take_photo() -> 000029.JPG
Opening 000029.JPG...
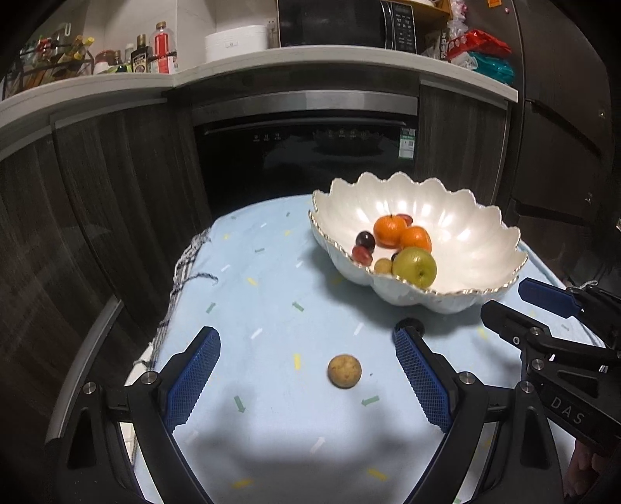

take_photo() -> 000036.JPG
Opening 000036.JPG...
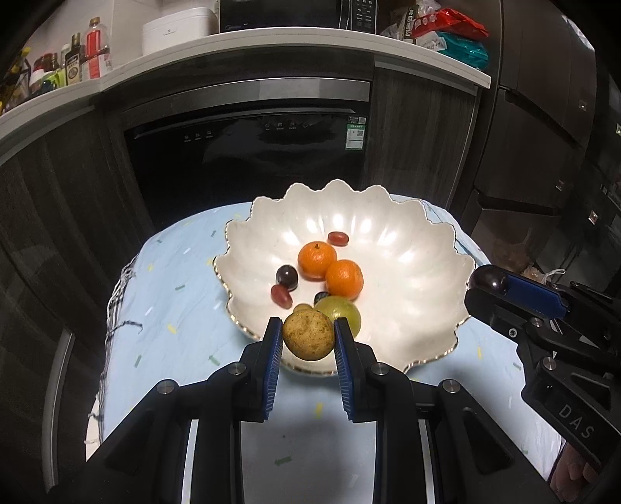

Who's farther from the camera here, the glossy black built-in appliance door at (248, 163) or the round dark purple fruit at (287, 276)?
glossy black built-in appliance door
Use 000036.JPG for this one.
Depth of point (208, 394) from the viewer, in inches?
2.5
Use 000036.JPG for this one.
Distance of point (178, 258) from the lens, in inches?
12.3
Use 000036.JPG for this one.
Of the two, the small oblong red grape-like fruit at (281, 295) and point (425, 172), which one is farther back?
point (425, 172)
